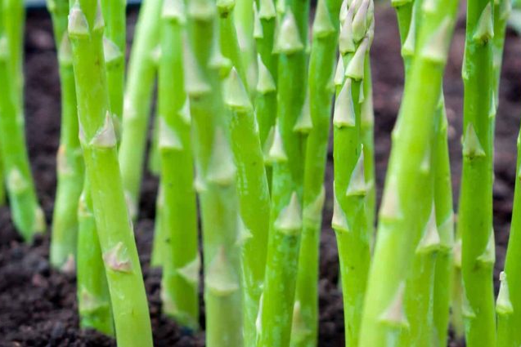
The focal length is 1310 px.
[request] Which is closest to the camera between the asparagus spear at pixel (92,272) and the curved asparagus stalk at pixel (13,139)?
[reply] The asparagus spear.
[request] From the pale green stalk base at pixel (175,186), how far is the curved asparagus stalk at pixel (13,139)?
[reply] Around 15.6 centimetres.
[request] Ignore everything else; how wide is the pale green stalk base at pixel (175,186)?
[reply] Around 1.2 centimetres.
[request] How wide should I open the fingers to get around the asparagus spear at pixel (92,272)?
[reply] Around 1.1 centimetres.
